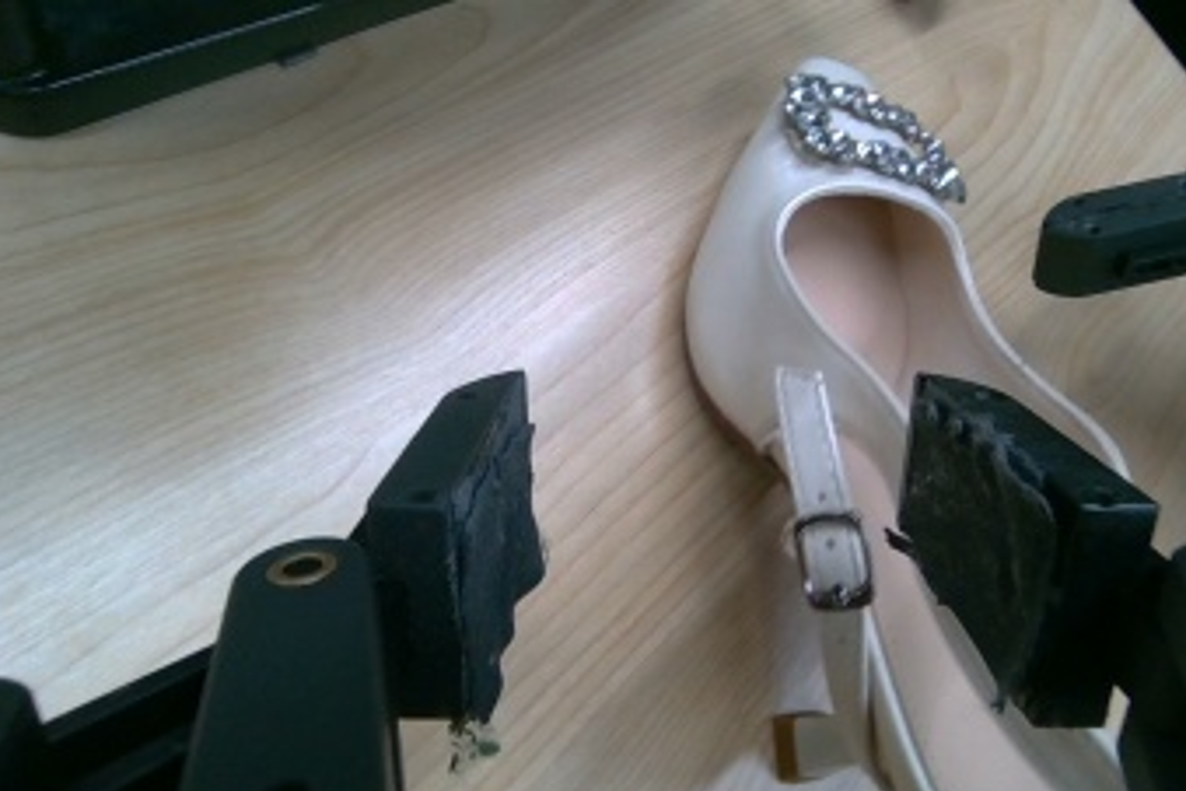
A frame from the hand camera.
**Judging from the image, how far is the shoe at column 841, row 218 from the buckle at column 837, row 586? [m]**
0.143 metres

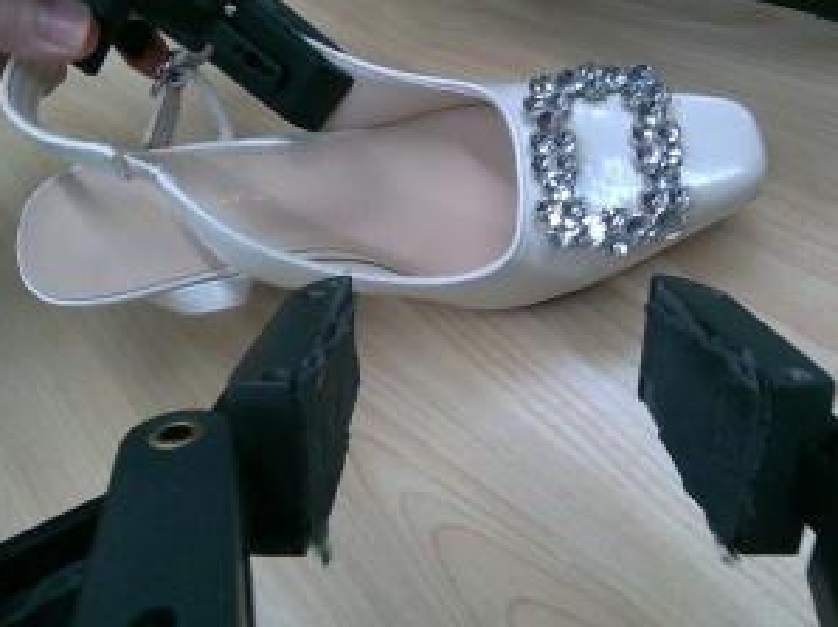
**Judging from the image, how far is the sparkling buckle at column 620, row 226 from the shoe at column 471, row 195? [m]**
0.053 metres

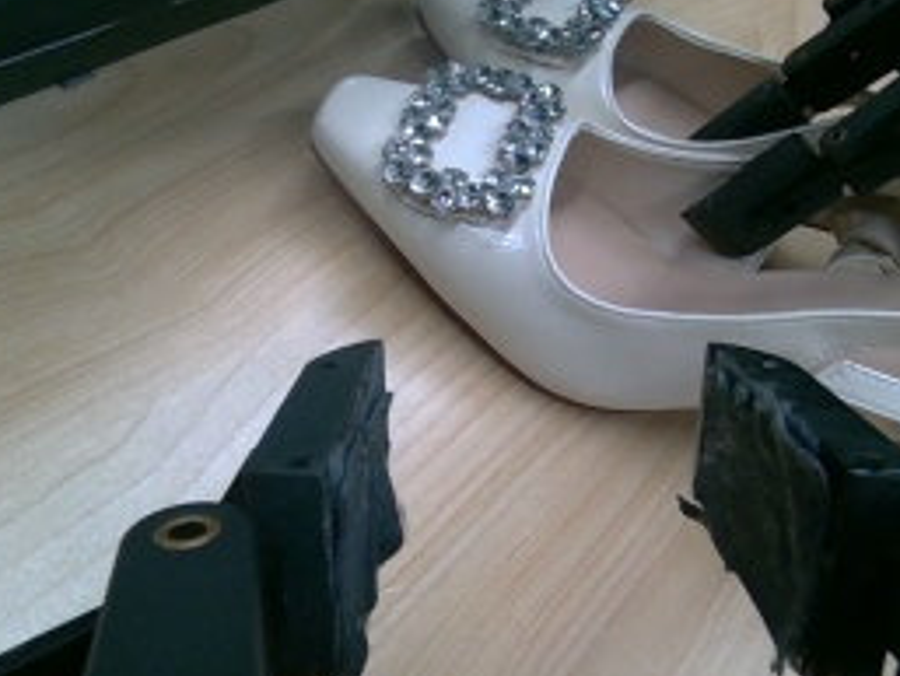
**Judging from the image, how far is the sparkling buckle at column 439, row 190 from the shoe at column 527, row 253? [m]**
0.029 metres

